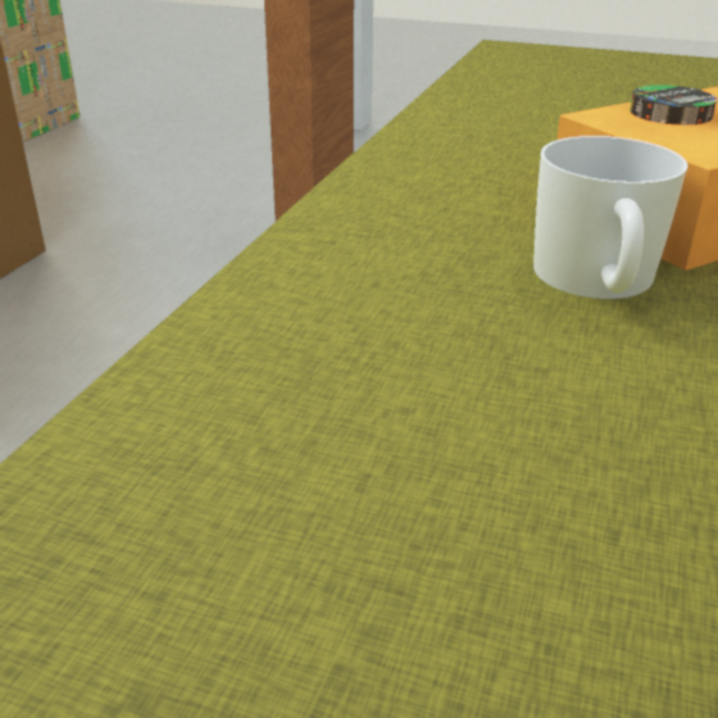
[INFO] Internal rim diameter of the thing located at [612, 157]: 0.074 m
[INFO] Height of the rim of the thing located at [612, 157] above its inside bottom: 0.065 m
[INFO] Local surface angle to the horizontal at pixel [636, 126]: 0°
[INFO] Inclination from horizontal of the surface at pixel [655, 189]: 89°
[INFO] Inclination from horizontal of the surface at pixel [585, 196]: 88°
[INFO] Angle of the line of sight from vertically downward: 58°
